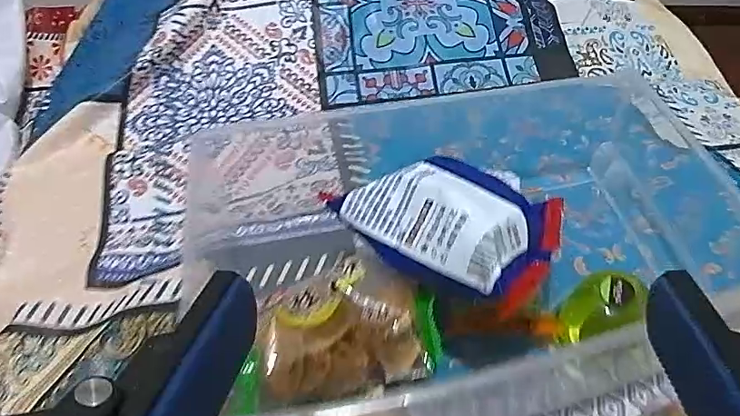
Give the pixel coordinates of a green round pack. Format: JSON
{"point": [598, 303]}
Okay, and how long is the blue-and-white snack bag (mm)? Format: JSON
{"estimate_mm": 93}
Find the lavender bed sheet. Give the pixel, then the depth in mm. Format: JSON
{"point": null, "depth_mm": null}
